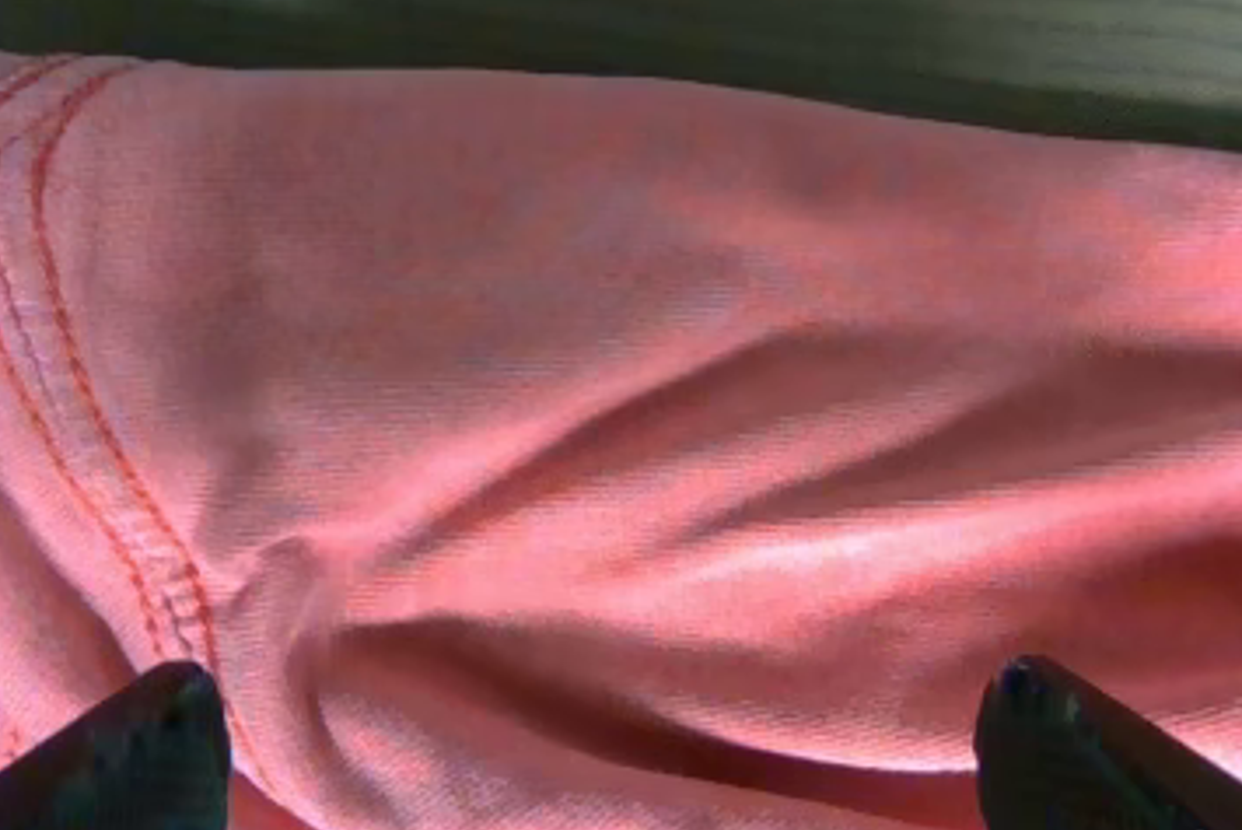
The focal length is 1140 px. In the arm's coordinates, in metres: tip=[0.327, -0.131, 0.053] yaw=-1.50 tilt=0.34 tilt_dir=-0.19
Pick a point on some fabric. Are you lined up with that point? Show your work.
Fabric: at (593, 418)
Spot straight below the gripper: (563, 539)
Error right in the picture ≈ 0.003 m
Error up in the picture ≈ 0.015 m
Picture right, in the arm's axes = (cos(yaw), sin(yaw)) = (cos(-1.50), sin(-1.50)) = (0.071, -0.997)
Picture up, in the arm's axes = (-sin(yaw), cos(yaw)) = (0.997, 0.071)
Move = error right × picture right + error up × picture up = 0.003 × (0.071, -0.997) + 0.015 × (0.997, 0.071) = (0.015, -0.002) m
New position = tip + move = (0.327, -0.131) + (0.015, -0.002) = (0.342, -0.133) m
Distance to move = √(0.015² + (-0.002)²) = 0.015 m
Lined up (within 0.02 m)? 0.015 < 0.02, so yes
